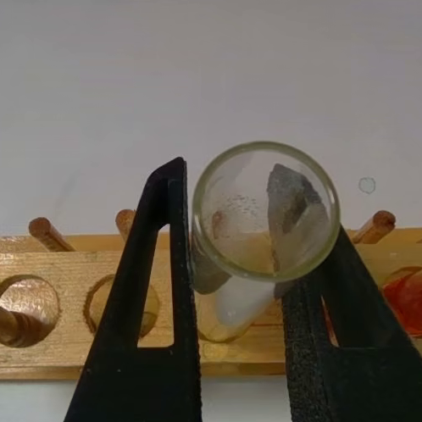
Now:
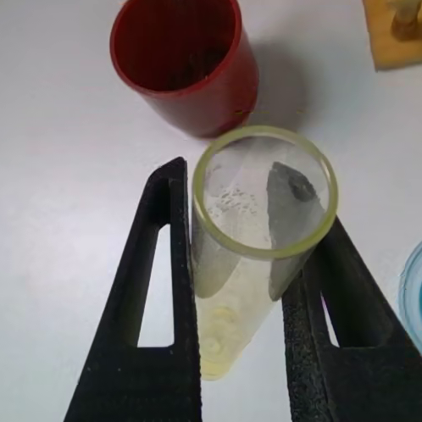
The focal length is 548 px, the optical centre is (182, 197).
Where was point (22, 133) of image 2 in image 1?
out of view
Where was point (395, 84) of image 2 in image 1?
[5, 404]
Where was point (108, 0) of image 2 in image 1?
out of view
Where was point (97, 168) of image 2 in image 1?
out of view
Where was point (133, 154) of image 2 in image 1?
out of view
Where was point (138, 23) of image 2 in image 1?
out of view
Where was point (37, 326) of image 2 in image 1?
out of view
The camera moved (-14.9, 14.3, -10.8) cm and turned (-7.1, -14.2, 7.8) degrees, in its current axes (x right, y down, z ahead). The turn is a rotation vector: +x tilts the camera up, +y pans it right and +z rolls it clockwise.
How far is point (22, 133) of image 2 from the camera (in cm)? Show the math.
Same point in image 1: out of view, so can't triangulate
Estimated depth ≈ 45.3 cm
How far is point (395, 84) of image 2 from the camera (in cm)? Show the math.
Same point in image 1: (5, 404)
Lens distortion: small
Without the rotation = (5, 404) rotated by (7.1, 14.2, -7.8) degrees = (173, 334)
Parallax in y = 334 - 84 = 250 px
Pixels from centre = 334 - 197 = 137 px
Depth = (focal length × move down - pixels from centre × move ahead) / parallax = (548 × 14.3 - 137 × (-10.8)) / 250 = (7836.4 - (-1479.6)) / 250 = 9316 / 250 = 37.3 cm
